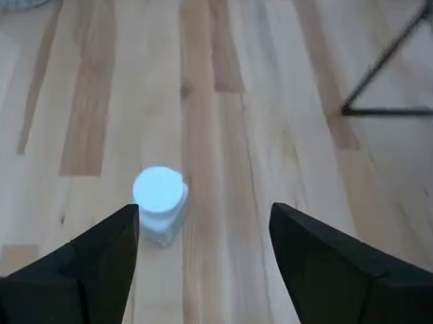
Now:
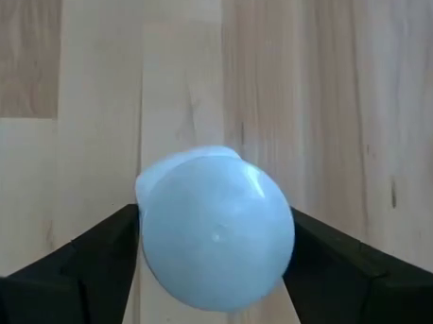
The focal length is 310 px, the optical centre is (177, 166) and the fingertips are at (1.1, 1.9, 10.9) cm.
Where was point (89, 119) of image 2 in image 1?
[115, 176]
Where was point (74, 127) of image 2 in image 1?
[108, 180]
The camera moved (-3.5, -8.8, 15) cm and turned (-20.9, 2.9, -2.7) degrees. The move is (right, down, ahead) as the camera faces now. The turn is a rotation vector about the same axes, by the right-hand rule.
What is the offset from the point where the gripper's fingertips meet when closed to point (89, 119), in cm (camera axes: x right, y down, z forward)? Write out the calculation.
Match in image 1: (115, 176)
Lens distortion: small
Corrected for the turn = (115, 176) rotated by (20.9, -2.9, 2.7) degrees = (96, 55)
Shift in y = 55 - 119 = -64 px
Pixels from centre = 55 - 166 = -111 px
Depth = (focal length * move down - pixels from centre * move ahead) / shift = (310 * (-8.8) - (-111) * 15) / (-64) = (-2728 - (-1665)) / (-64) = -1063 / (-64) = 16.6 cm
Right of the camera = (x - centre x) * depth / focal length = (89 - 177) * 16.6 / 310 = -4.7 cm
Down from the camera = (y - centre y) * depth / focal length = (119 - 166) * 16.6 / 310 = -2.5 cm
Offset = (right, down, depth) - fingertips = (-4.7, -2.5, 16.6) - (1.1, 1.9, 10.9) = (-5.8, -4.4, 5.7) cm
Between the fingers? no
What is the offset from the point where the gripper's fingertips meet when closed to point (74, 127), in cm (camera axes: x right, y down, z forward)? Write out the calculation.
Match in image 1: (108, 180)
Lens distortion: small
Corrected for the turn = (108, 180) rotated by (20.9, -2.9, 2.7) degrees = (89, 59)
Shift in y = 59 - 127 = -68 px
Pixels from centre = 59 - 166 = -107 px
Depth = (focal length * move down - pixels from centre * move ahead) / shift = (310 * (-8.8) - (-107) * 15) / (-68) = (-2728 - (-1605)) / (-68) = -1123 / (-68) = 16.5 cm
Right of the camera = (x - centre x) * depth / focal length = (74 - 177) * 16.5 / 310 = -5.5 cm
Down from the camera = (y - centre y) * depth / focal length = (127 - 166) * 16.5 / 310 = -2.1 cm
Offset = (right, down, depth) - fingertips = (-5.5, -2.1, 16.5) - (1.1, 1.9, 10.9) = (-6.6, -4.0, 5.6) cm
Between the fingers? no
